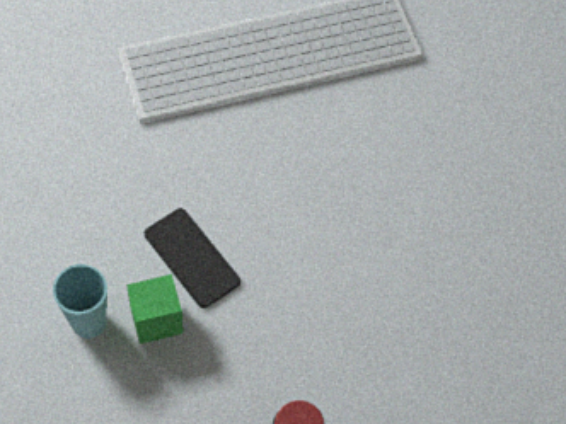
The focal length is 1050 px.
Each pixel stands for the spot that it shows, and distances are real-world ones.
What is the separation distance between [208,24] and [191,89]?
0.130 meters

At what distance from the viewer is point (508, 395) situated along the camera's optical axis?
53.56 inches

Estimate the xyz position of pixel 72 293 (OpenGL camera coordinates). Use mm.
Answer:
(-269, -104, -1327)

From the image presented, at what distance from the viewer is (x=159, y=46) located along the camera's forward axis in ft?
5.103

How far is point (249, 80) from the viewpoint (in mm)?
1539

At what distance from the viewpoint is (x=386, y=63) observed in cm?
157.5

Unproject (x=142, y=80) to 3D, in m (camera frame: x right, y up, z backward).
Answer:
(-0.204, 0.189, -1.526)

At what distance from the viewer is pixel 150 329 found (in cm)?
132.1

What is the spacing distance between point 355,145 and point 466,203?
178 mm

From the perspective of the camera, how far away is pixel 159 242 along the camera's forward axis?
1418mm

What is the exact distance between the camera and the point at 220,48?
5.123 ft

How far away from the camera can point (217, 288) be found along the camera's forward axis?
1392mm

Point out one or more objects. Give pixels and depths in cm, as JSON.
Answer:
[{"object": "keyboard", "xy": [268, 55], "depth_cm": 156.2}, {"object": "phone", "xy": [191, 257], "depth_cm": 141.0}]
